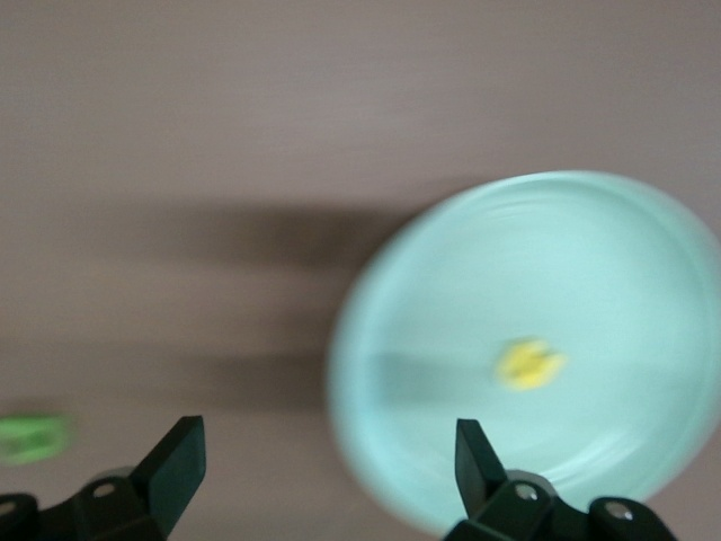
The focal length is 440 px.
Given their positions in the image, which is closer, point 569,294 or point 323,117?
point 323,117

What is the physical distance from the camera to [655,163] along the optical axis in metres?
0.222

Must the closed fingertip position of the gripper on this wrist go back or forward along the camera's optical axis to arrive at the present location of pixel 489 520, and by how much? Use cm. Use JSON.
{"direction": "back", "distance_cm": 7.0}

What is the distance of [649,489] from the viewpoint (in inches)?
9.35

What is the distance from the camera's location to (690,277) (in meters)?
0.222

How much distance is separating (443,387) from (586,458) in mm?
96

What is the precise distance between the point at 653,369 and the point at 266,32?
26.7 centimetres

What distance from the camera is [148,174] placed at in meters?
0.211

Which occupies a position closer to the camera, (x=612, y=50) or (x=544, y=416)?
(x=612, y=50)

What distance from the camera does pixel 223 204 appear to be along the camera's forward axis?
0.216 m

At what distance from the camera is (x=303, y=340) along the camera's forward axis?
0.766ft

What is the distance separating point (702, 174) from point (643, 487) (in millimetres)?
172

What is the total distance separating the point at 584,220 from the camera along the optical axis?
21.9 cm

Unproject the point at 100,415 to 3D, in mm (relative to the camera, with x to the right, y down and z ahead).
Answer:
(-144, 79, 238)

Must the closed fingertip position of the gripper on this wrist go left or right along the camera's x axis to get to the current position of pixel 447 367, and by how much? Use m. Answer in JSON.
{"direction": "right", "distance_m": 0.056}

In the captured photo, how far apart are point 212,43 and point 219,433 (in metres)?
0.201

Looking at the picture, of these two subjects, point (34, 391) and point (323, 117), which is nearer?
point (323, 117)

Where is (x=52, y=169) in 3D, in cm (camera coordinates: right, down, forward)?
(-15.0, -5.0, 20.8)

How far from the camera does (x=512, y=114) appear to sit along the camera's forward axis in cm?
21.3

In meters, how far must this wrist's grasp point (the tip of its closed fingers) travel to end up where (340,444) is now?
0.093

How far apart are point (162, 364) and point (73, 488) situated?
0.095 m

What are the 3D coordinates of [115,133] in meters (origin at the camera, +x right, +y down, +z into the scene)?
(-0.118, -0.066, 0.206)

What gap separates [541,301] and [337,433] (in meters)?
0.134

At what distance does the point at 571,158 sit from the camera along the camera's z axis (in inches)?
8.63

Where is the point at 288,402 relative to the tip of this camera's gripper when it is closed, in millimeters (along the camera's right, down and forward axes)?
(-30, 13, 77)
